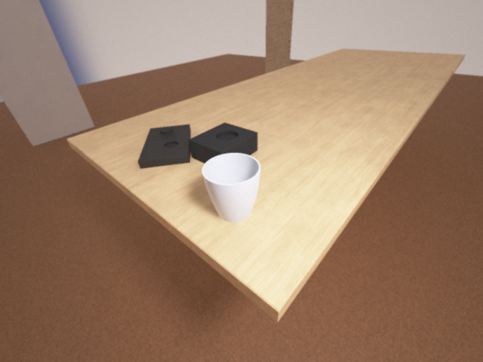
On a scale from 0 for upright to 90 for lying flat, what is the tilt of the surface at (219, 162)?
4°.
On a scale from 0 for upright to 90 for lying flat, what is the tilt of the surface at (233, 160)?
4°.
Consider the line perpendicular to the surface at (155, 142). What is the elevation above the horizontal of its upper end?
90°.
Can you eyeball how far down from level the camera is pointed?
36°.
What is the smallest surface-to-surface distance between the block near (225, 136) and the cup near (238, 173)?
82 mm.
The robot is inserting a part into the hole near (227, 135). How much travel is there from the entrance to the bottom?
10 mm.
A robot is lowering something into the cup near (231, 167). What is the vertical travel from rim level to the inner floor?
87 mm.
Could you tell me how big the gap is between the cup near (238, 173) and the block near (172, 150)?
162 mm.
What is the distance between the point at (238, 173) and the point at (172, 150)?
225 mm.
